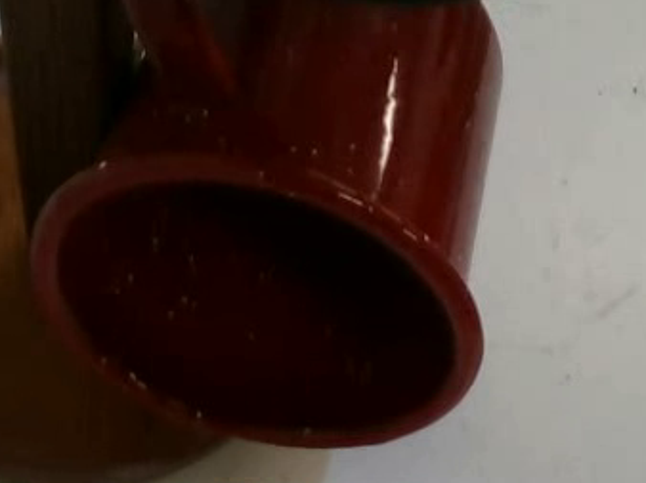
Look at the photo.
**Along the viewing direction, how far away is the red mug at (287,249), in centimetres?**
Its depth is about 30.7 centimetres.

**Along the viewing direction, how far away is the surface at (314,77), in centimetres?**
Roughly 23.7 centimetres from the viewpoint.

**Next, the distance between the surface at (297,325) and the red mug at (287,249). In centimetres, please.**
About 2.3 centimetres, straight-line.

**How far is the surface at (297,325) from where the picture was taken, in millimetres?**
It's roughly 295 millimetres from the lens.

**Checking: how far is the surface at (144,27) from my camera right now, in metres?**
0.226 metres or so.

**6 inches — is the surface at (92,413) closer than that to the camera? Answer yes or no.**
no

